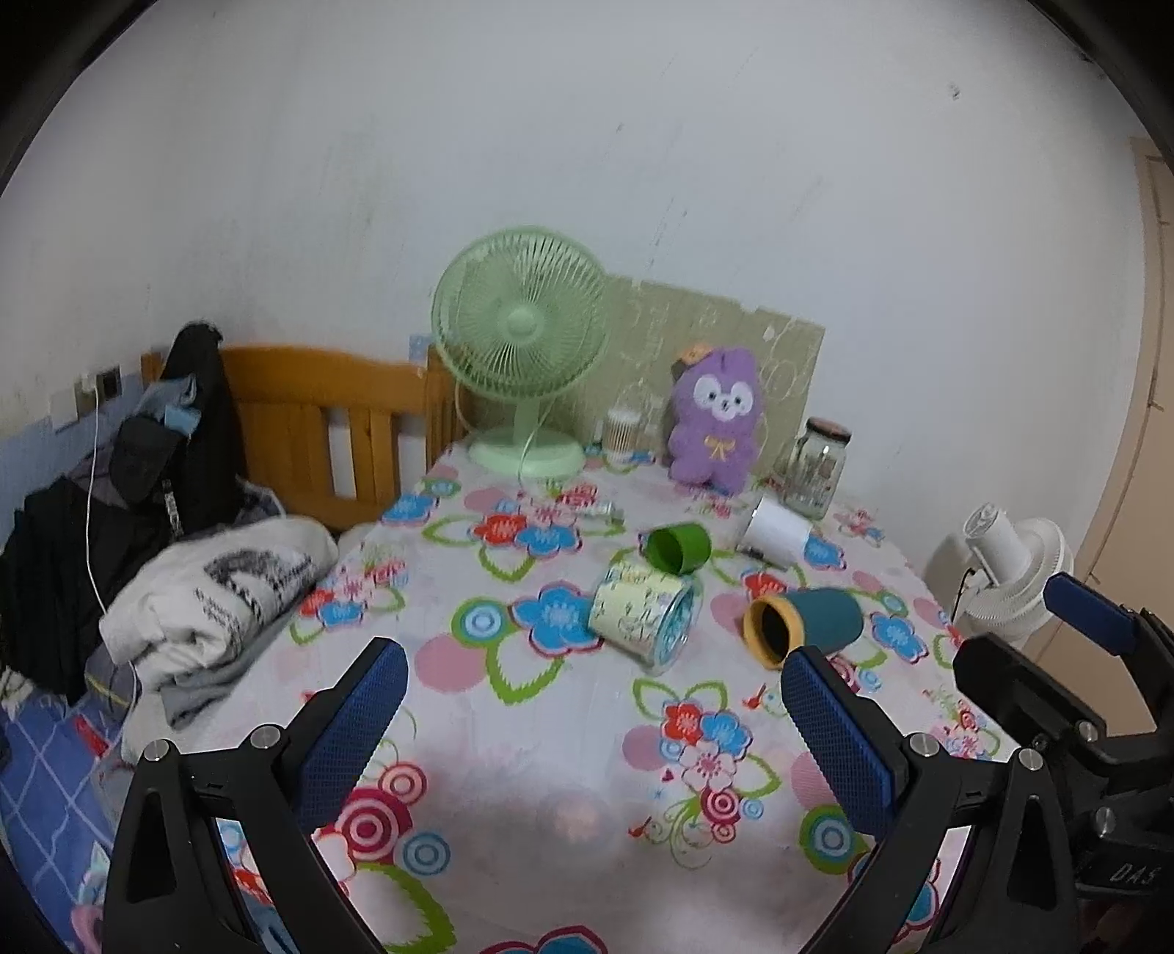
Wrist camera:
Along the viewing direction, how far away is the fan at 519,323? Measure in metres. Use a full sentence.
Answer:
The camera is separated from the fan at 519,323 by 0.467 metres.
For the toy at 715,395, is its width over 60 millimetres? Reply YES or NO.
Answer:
YES
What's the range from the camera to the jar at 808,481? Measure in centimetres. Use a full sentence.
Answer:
Along the camera's viewing axis, the jar at 808,481 is 61.1 centimetres out.
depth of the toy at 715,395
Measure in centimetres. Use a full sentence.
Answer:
The toy at 715,395 is at a depth of 63.0 centimetres.
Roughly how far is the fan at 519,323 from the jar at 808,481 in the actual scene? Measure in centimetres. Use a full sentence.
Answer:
A straight line from the fan at 519,323 to the jar at 808,481 would be 45.6 centimetres long.
